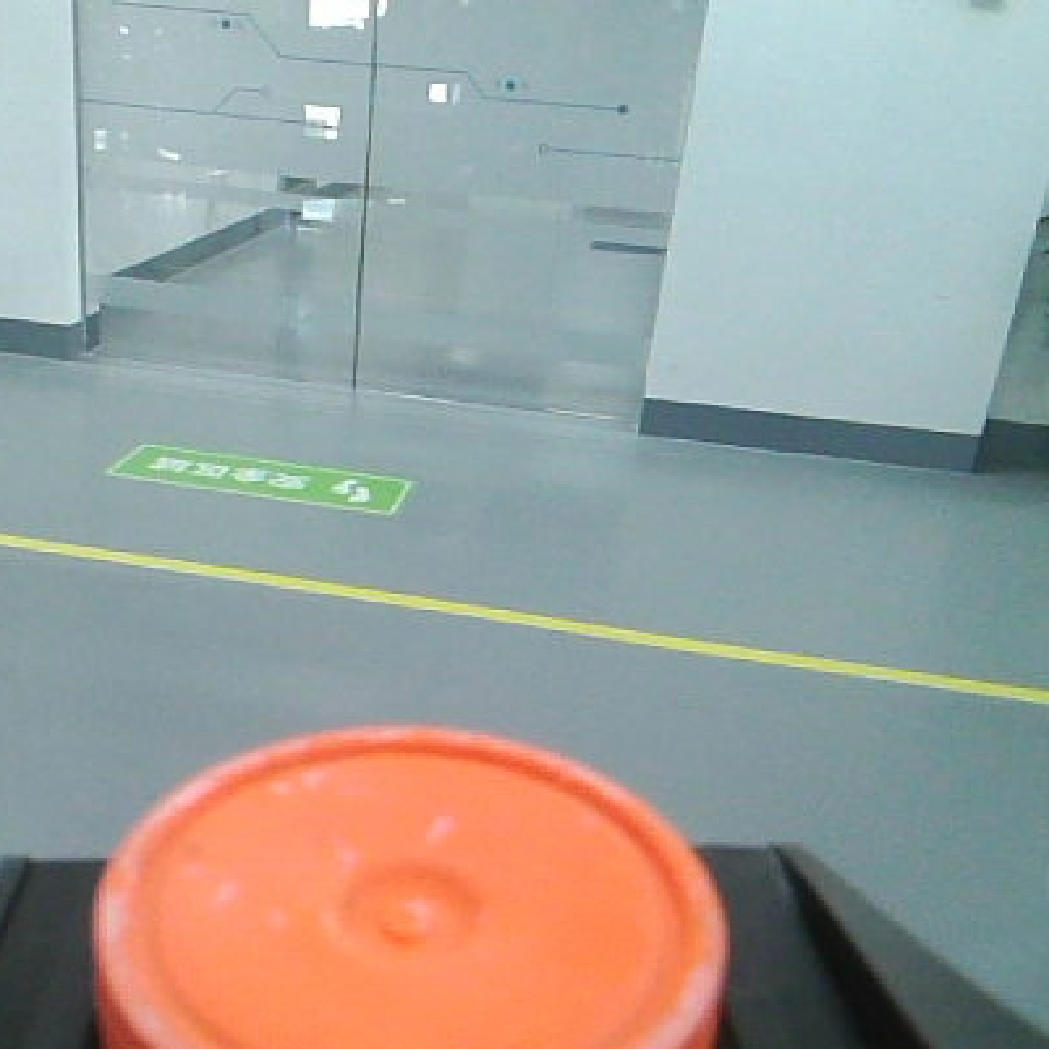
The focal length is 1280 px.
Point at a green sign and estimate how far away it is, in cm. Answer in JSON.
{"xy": [231, 472], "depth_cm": 335.2}
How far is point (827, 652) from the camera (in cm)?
258.6
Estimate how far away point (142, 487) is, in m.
3.202
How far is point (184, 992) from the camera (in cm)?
8.0
